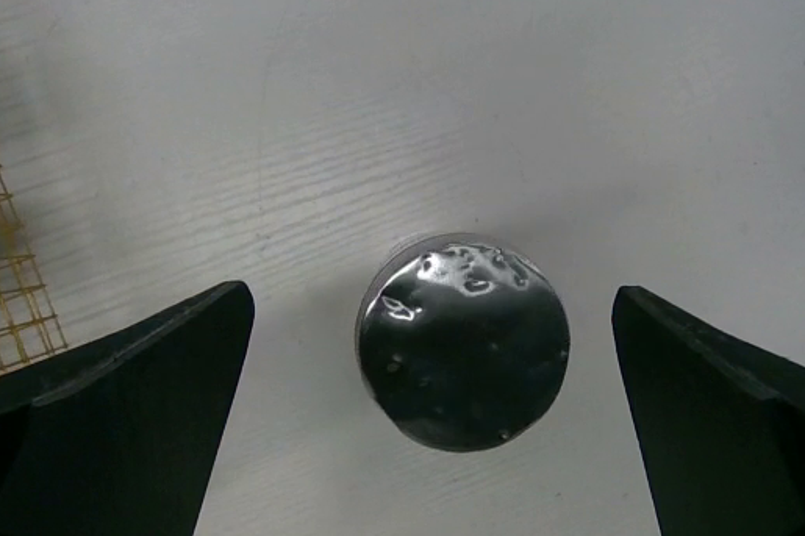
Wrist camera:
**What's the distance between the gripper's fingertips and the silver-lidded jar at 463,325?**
1.1 cm

